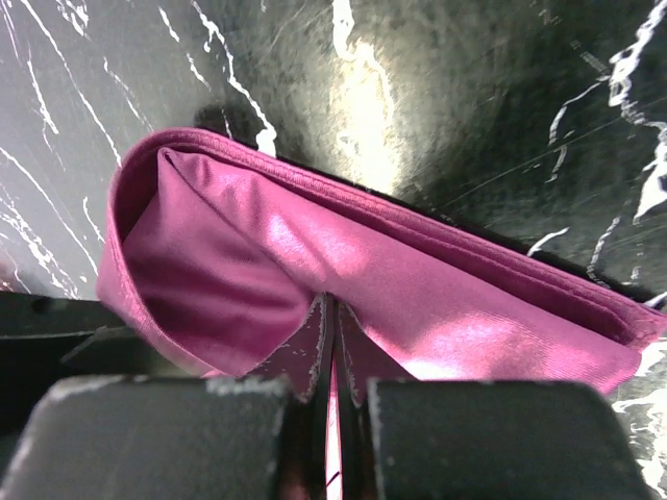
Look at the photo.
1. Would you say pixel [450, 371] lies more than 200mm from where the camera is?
no
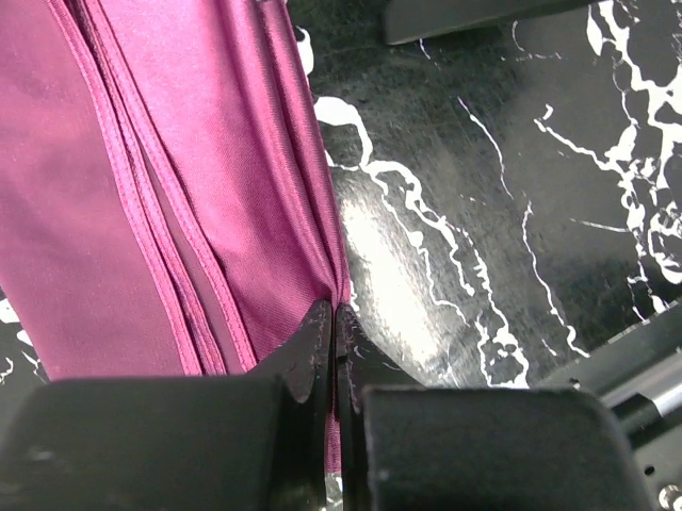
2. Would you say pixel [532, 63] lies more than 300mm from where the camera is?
no
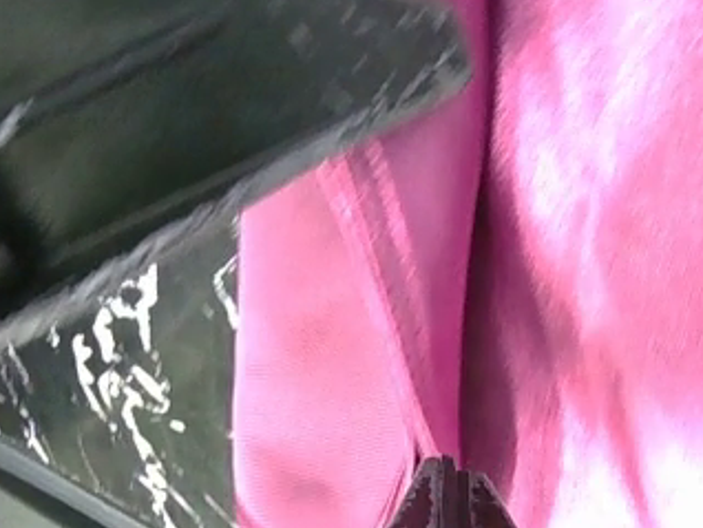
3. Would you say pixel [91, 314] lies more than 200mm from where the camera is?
yes
